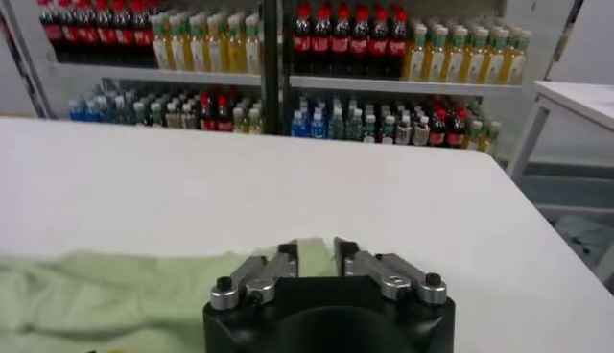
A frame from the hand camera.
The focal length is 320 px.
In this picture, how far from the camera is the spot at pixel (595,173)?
205.0 centimeters
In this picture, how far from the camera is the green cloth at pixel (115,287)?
29.2 centimeters
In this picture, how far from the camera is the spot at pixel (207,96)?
134.1 centimeters
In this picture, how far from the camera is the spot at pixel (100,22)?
118.8 centimeters
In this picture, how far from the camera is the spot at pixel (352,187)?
44.6 centimeters
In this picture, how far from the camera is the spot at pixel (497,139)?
127.7 centimeters
